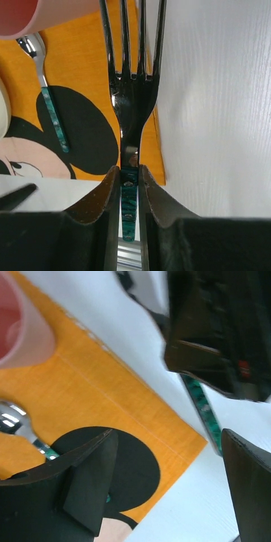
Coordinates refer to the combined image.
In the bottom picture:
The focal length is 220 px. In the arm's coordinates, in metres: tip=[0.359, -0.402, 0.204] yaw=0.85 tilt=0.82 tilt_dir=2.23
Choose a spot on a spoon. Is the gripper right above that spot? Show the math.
Spoon: at (6, 420)
Spot straight below the gripper: (145, 411)
Offset right in the picture ≈ -0.176 m
Offset up in the picture ≈ -0.007 m
Picture right, in the arm's axes = (cos(yaw), sin(yaw)) = (cos(0.85), sin(0.85)) = (0.660, 0.751)
Picture up, in the arm's axes = (-sin(yaw), cos(yaw)) = (-0.751, 0.660)
Move = offset right · picture right + offset up · picture up = -0.176 · (0.660, 0.751) + (-0.007) · (-0.751, 0.660) = (-0.111, -0.137) m
Target = tip + move = (0.359, -0.402) + (-0.111, -0.137) = (0.248, -0.539) m
Distance to move = √((-0.111)² + (-0.137)²) = 0.176 m
Lined up (within 0.02 m)? 0.176 ≥ 0.02, so no
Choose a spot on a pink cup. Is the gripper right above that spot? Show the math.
Pink cup: at (6, 322)
Spot straight below the gripper: (145, 411)
Offset right in the picture ≈ -0.166 m
Offset up in the picture ≈ 0.111 m
Picture right, in the arm's axes = (cos(yaw), sin(yaw)) = (cos(0.85), sin(0.85)) = (0.660, 0.751)
Picture up, in the arm's axes = (-sin(yaw), cos(yaw)) = (-0.751, 0.660)
Move = offset right · picture right + offset up · picture up = -0.166 · (0.660, 0.751) + 0.111 · (-0.751, 0.660) = (-0.193, -0.051) m
Target = tip + move = (0.359, -0.402) + (-0.193, -0.051) = (0.166, -0.453) m
Distance to move = √((-0.193)² + (-0.051)²) = 0.200 m
Lined up (within 0.02 m)? 0.200 ≥ 0.02, so no
